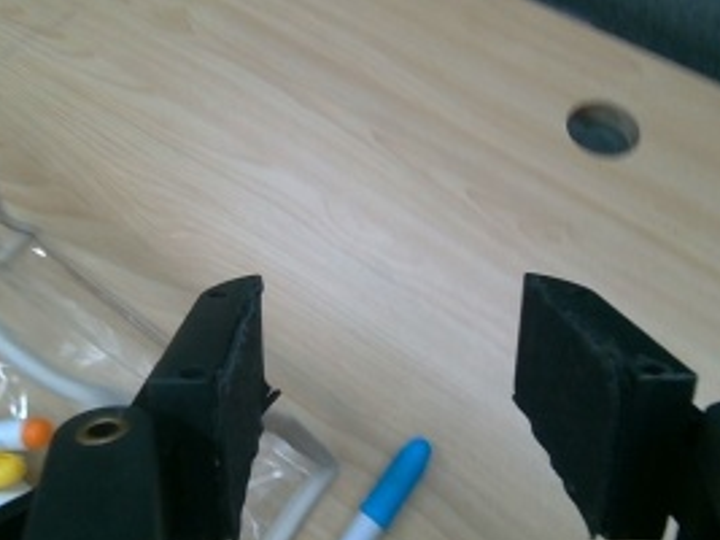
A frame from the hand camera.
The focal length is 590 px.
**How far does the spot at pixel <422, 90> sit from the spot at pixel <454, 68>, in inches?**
1.3 inches

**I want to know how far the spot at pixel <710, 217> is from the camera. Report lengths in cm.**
37.5 centimeters

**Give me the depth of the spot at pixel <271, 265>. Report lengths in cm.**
35.5 centimeters

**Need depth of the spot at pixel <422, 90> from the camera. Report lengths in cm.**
42.1 centimeters

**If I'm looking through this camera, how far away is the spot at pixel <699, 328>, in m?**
0.341 meters

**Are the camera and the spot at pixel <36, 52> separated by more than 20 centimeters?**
yep

